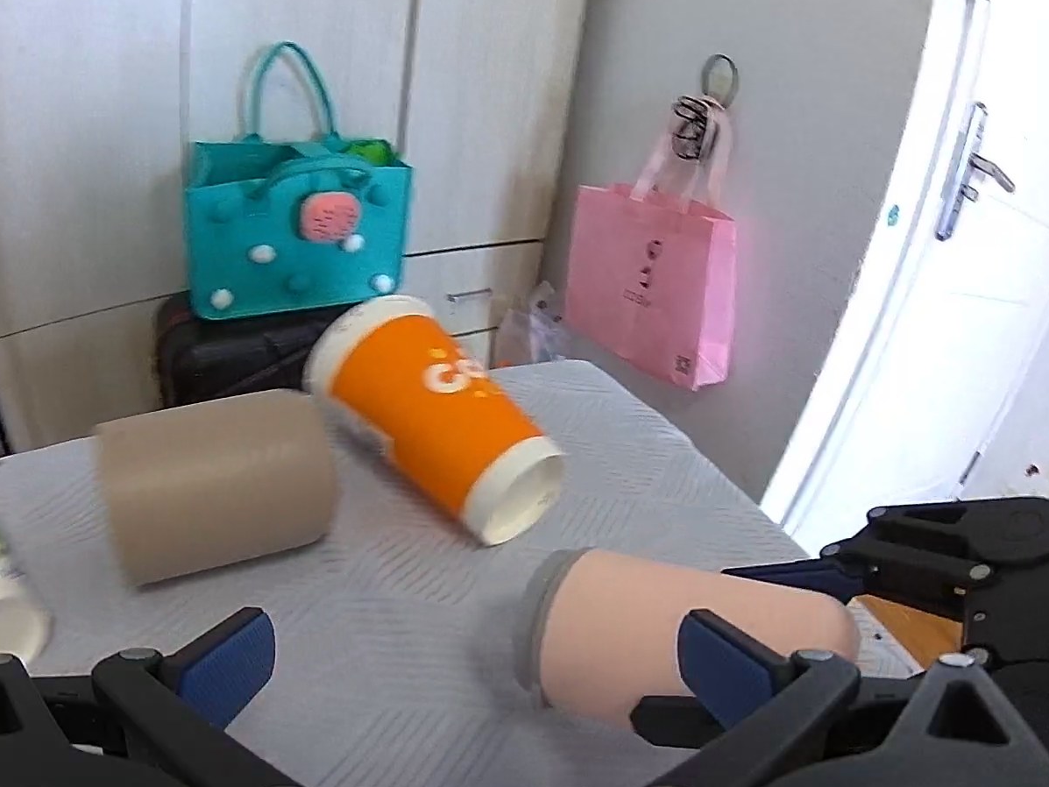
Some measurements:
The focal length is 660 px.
If I'm facing the camera, should I look to my left or right of the tan cylindrical cup at (230,480) to find the orange paper cup at (454,433)?

left

Poking the tan cylindrical cup at (230,480) so it drifts away from the orange paper cup at (454,433): right or left side, as the camera sees it?

right

